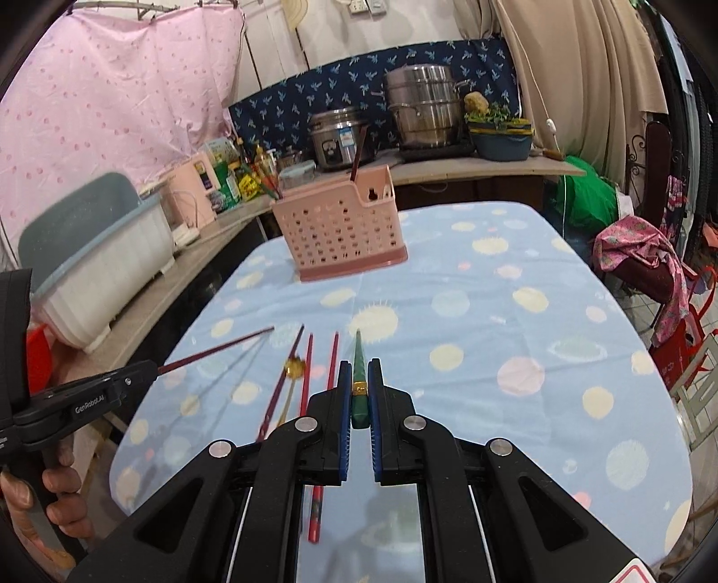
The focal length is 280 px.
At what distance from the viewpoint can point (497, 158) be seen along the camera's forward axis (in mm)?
758

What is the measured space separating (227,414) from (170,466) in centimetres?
10.7

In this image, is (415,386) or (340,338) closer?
(415,386)

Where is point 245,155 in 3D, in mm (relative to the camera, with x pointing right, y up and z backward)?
(-567, 714, -1146)

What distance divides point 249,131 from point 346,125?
2.158ft

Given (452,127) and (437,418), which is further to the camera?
(452,127)

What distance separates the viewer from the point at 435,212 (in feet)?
1.869

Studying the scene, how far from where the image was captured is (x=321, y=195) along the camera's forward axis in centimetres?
37.3

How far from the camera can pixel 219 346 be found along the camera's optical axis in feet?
1.247

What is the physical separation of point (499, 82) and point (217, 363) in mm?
1412

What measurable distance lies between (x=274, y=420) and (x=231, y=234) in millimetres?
545

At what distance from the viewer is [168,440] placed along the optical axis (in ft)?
0.837

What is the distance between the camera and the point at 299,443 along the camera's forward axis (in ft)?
0.227

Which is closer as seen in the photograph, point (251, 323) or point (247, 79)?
point (251, 323)

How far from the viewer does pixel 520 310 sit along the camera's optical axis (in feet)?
0.942

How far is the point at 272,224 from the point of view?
0.971 metres

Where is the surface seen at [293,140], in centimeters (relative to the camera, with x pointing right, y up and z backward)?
(-35.0, 83.8, -124.8)
